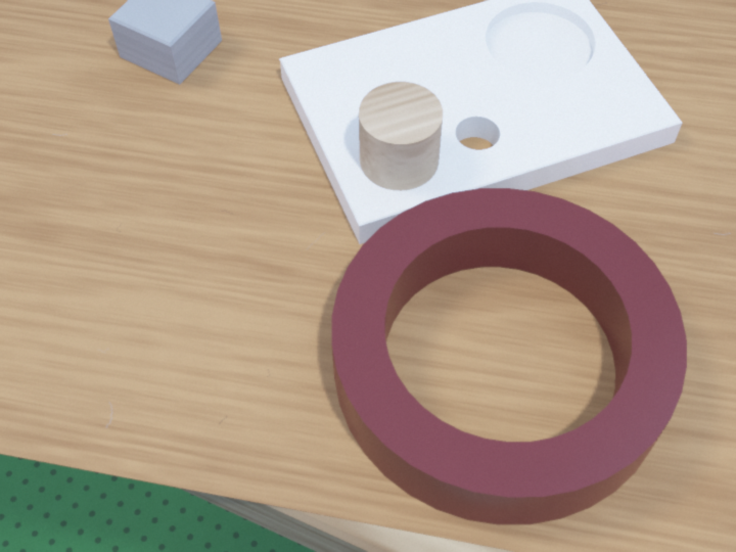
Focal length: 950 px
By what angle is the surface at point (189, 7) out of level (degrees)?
roughly 0 degrees

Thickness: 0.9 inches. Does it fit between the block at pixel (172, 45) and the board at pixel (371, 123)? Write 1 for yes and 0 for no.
1

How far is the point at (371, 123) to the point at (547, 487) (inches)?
roughly 5.3 inches

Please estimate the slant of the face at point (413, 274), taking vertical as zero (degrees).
roughly 0 degrees

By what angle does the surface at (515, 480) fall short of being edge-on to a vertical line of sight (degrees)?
roughly 90 degrees

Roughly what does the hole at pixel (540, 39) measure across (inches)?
roughly 1.7 inches

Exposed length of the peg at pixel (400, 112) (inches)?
roughly 1.0 inches

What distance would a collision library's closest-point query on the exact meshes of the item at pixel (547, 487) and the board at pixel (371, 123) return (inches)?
roughly 0.3 inches

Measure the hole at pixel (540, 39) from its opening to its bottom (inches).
roughly 0.2 inches

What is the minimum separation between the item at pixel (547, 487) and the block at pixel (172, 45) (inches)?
roughly 4.7 inches

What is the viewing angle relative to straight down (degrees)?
roughly 33 degrees

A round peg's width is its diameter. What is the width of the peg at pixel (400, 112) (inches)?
roughly 1.1 inches

